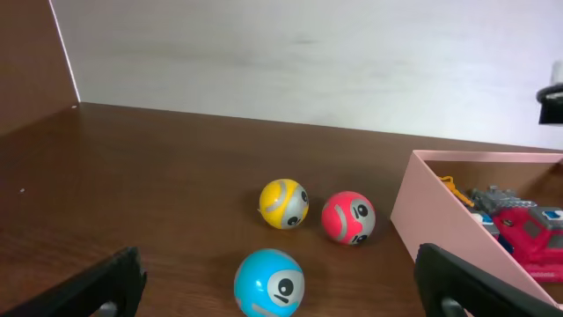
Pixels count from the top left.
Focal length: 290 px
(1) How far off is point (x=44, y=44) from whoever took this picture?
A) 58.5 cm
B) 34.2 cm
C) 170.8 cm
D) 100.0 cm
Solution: A) 58.5 cm
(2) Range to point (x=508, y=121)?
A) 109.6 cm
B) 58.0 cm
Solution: B) 58.0 cm
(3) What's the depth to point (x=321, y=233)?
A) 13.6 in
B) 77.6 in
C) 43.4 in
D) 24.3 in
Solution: A) 13.6 in
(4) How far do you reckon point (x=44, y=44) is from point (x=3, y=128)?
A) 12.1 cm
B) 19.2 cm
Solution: B) 19.2 cm
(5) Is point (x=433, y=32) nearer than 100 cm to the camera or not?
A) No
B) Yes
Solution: B) Yes
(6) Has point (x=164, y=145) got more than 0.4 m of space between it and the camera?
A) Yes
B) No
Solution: A) Yes
